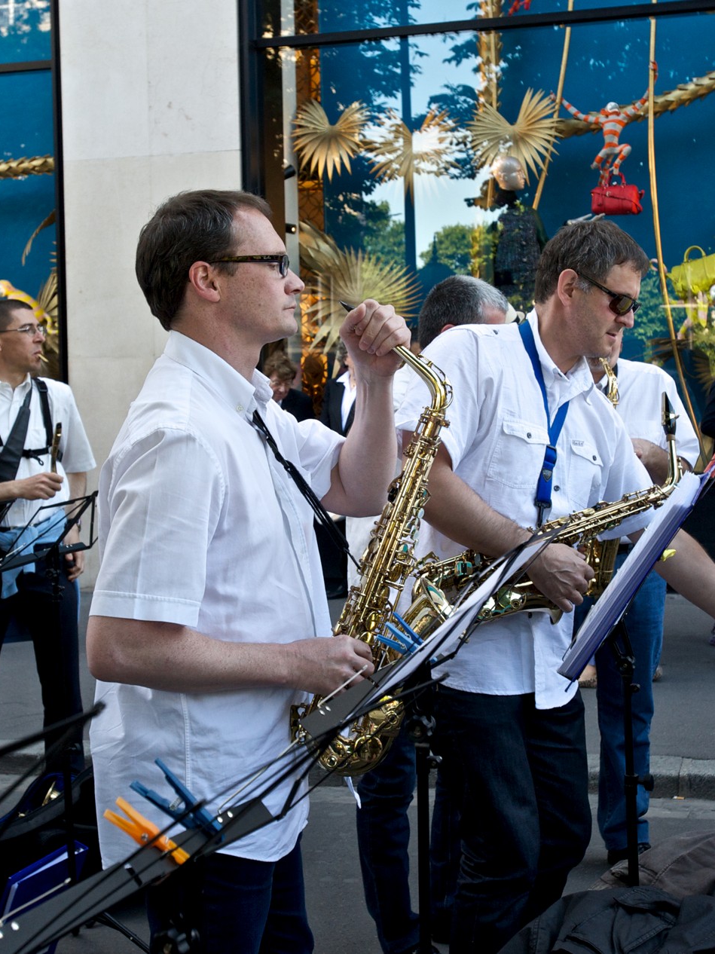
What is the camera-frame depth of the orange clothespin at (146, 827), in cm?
191.9
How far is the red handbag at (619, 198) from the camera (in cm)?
938.3
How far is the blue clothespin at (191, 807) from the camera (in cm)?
195.9
